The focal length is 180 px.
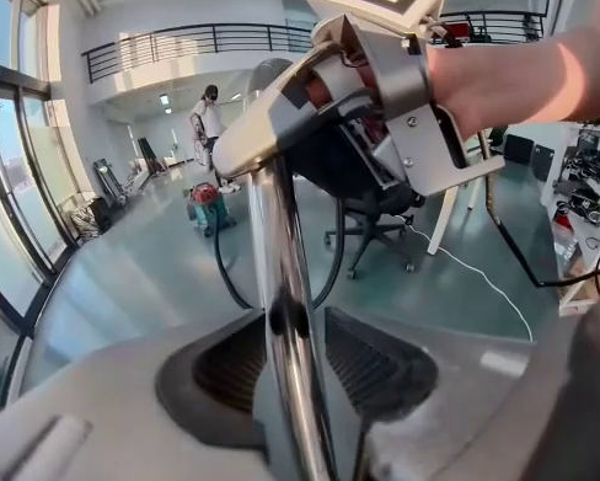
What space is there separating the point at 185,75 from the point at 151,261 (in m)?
4.189

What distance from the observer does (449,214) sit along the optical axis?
0.973 m

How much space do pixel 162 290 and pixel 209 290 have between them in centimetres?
39.9

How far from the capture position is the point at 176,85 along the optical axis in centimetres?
306.4

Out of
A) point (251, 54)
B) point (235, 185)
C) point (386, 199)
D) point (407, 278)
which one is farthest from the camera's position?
point (251, 54)

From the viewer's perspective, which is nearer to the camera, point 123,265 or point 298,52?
point 123,265

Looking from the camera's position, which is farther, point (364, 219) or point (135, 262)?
point (135, 262)

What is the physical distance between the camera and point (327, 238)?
1.390 meters

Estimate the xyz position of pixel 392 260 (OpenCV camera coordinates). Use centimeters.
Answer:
(63.1, 14.4, 120.5)

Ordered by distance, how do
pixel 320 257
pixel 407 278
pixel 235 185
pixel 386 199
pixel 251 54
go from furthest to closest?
pixel 251 54 > pixel 235 185 > pixel 320 257 > pixel 407 278 > pixel 386 199

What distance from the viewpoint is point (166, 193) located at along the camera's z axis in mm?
3097

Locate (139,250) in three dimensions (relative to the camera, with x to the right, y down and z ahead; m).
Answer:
(-1.696, 0.151, 1.609)

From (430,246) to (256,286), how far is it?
1215mm

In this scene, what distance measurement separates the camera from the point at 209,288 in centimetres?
118.8

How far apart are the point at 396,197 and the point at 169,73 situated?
500.7cm

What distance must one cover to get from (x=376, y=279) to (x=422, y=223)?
0.847 meters

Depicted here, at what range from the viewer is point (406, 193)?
767 mm

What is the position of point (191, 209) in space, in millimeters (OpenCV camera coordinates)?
(-1121, -297, 1724)

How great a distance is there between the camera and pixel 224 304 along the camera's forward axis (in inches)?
42.74

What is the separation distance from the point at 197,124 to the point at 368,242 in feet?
7.990

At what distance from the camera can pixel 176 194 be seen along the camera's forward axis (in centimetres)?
291.4

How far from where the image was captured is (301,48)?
377.2 centimetres

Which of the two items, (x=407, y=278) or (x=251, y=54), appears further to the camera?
(x=251, y=54)
